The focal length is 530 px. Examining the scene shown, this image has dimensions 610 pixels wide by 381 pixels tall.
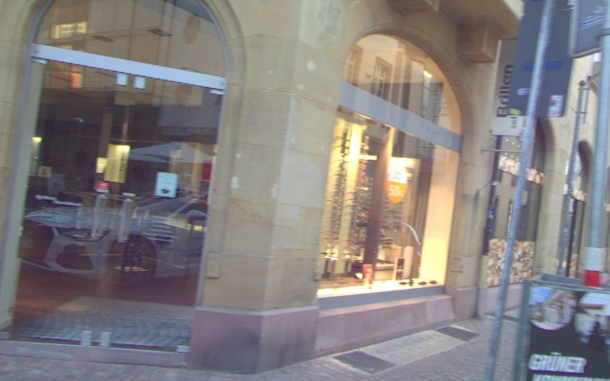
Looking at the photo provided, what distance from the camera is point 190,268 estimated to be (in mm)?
9396

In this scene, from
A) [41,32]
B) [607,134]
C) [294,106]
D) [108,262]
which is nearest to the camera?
[607,134]

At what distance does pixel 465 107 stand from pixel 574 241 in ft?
25.7

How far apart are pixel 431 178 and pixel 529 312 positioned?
3.26 metres

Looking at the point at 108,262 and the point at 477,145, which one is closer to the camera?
the point at 477,145

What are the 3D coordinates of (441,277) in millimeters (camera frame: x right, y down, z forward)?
(2005, 1232, 7550)

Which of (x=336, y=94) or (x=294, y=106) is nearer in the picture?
(x=294, y=106)

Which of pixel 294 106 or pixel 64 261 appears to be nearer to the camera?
pixel 294 106

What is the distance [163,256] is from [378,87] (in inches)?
185

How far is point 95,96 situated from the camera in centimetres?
1598

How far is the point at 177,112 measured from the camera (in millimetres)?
15520

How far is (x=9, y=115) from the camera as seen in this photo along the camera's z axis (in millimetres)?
4431

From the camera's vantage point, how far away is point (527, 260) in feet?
33.3

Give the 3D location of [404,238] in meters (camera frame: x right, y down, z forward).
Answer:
(1.52, 0.70, 7.94)

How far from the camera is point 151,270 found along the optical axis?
998 centimetres

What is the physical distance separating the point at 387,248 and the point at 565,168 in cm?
600

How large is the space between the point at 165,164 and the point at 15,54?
13881mm

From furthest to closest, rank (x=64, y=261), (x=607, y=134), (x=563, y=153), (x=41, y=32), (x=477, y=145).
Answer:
1. (x=563, y=153)
2. (x=64, y=261)
3. (x=477, y=145)
4. (x=41, y=32)
5. (x=607, y=134)

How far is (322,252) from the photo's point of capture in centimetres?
504

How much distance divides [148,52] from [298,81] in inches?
157

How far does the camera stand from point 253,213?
14.7 ft

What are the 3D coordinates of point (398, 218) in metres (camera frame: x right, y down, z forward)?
(1.51, 0.43, 8.42)

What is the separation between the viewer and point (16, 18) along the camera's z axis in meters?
4.42
